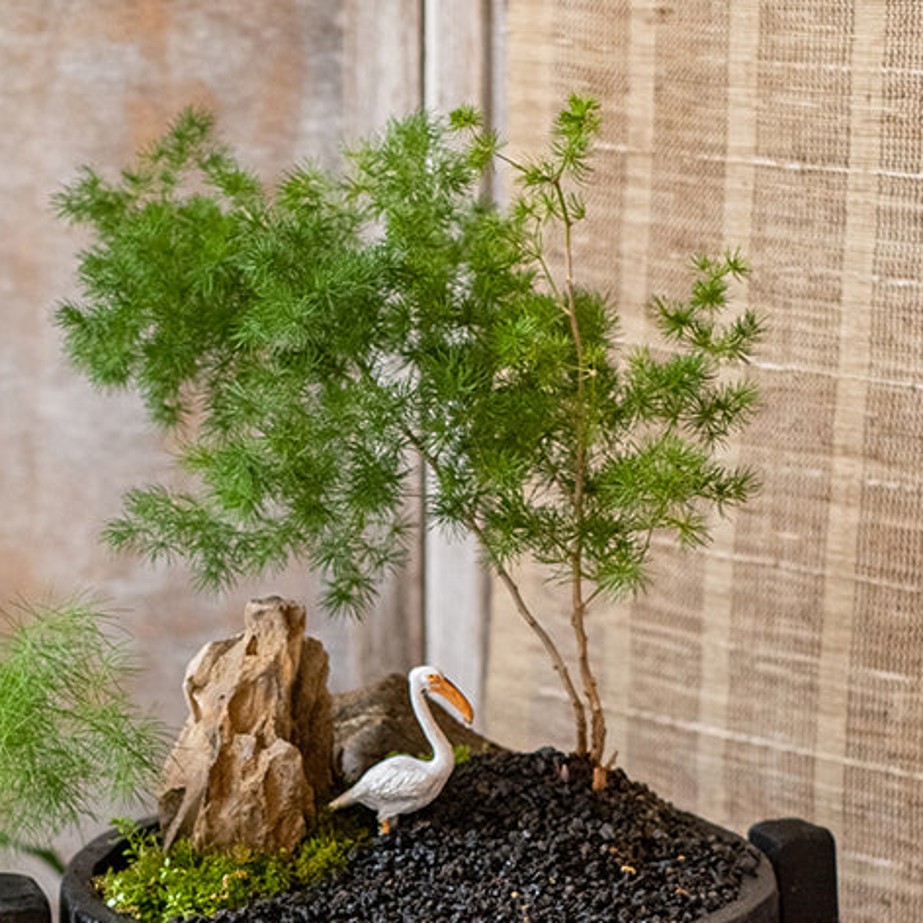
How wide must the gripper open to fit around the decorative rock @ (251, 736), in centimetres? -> 6.3 centimetres.
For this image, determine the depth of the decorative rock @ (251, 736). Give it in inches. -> 47.8 inches.
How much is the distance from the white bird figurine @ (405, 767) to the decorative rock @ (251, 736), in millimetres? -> 67 millimetres.
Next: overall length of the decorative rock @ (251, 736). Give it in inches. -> 4.2 inches.
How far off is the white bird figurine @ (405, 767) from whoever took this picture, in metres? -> 1.205 metres.
